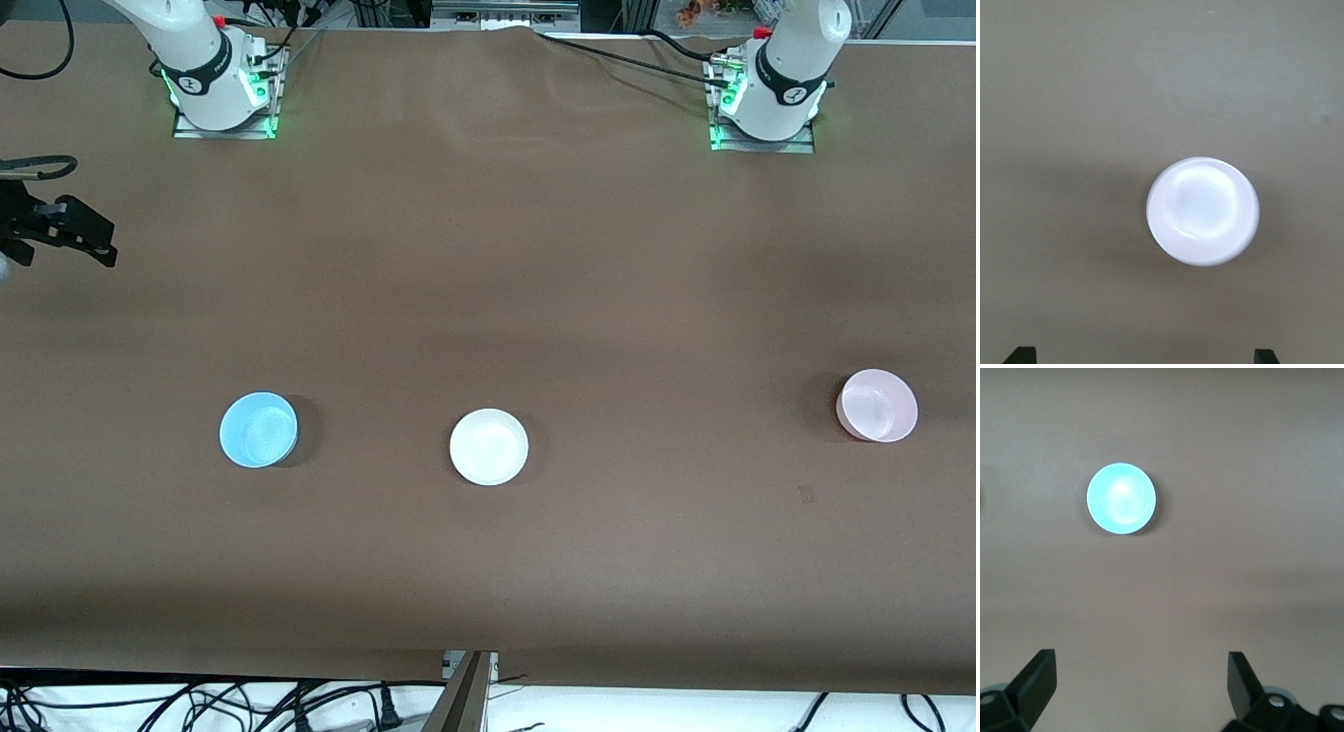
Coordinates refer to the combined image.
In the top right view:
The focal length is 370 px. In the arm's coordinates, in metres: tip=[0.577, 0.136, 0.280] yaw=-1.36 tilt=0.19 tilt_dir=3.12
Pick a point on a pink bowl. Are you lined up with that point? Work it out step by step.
Pink bowl: pixel (1201, 213)
Going straight down, the gripper lands at: (1171, 203)
Gap right in the picture ≈ 0.036 m
Gap up in the picture ≈ -0.013 m
Picture right, in the arm's axes = (cos(yaw), sin(yaw)) = (cos(-1.36), sin(-1.36)) = (0.209, -0.978)
Picture up, in the arm's axes = (-sin(yaw), cos(yaw)) = (0.978, 0.209)
Move = gap right * picture right + gap up * picture up = 0.036 * (0.209, -0.978) + (-0.013) * (0.978, 0.209) = (-0.005, -0.038) m
New position = tip + move = (0.577, 0.136) + (-0.005, -0.038) = (0.572, 0.098) m
Distance to move = sqrt((-0.005)^2 + (-0.038)^2) = 0.038 m
Lined up (within 0.02 m)? 0.038 >= 0.02, so no
